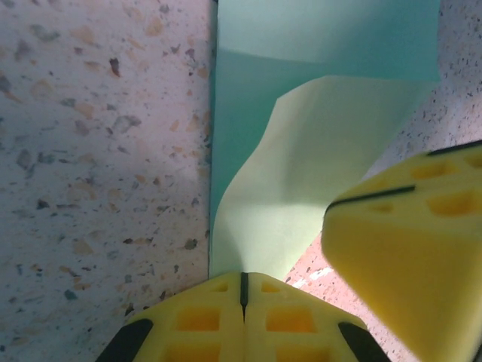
The distance separating the paper @ (321, 78) from the fingertips is 7.1 centimeters.
